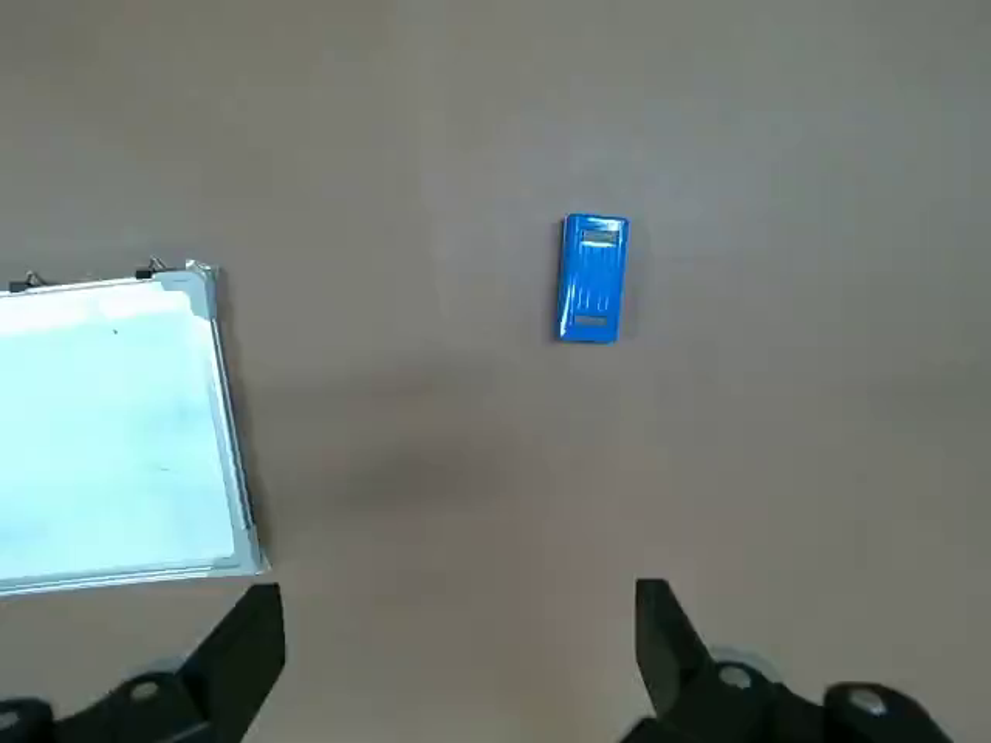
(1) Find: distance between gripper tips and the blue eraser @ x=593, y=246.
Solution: 40.4 cm
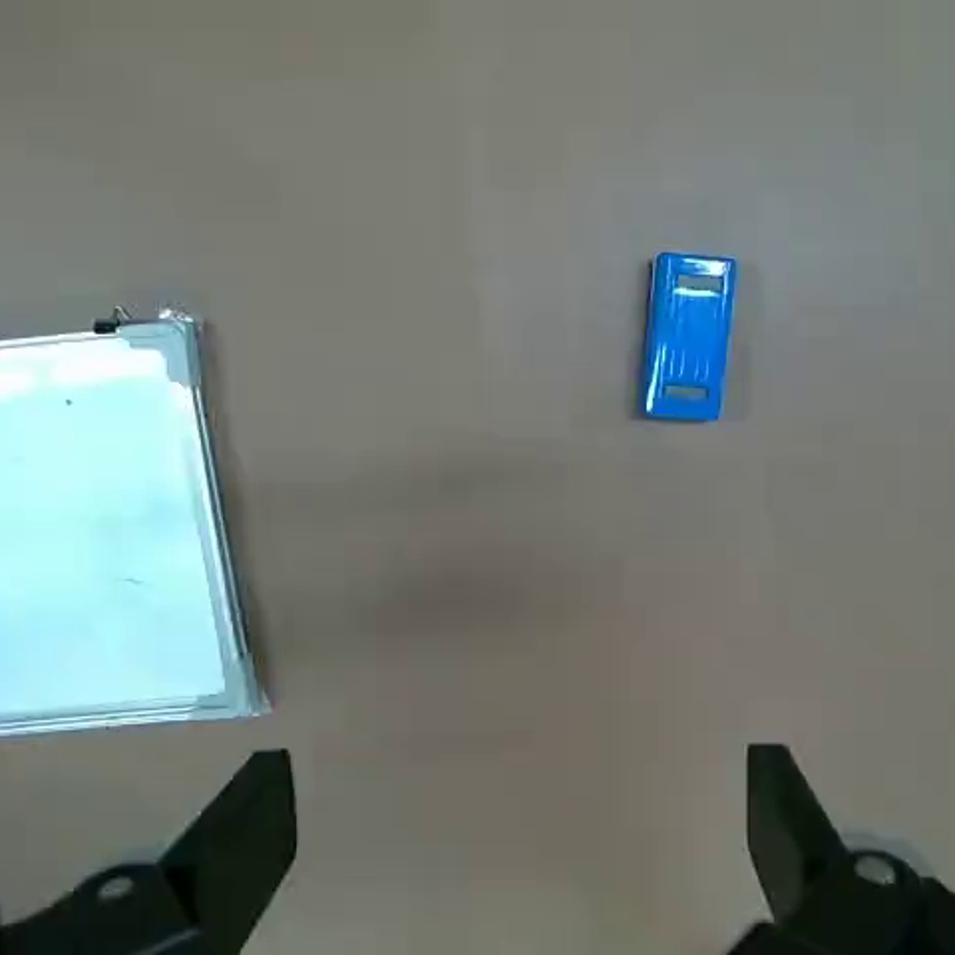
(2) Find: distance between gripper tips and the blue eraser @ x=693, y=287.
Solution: 40.6 cm
